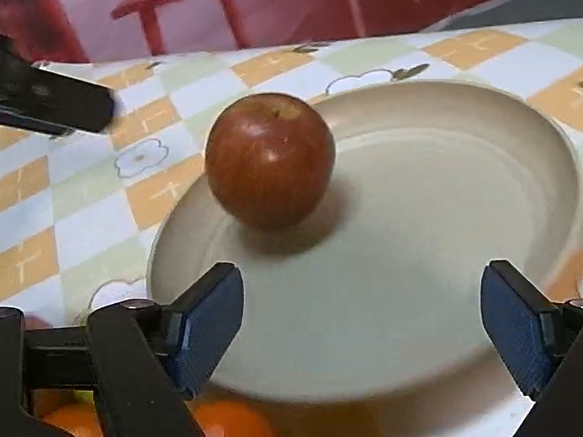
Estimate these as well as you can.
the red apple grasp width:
60 mm
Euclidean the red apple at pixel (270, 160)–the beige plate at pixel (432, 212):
77 mm
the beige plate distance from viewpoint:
284 mm
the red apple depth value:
267 mm
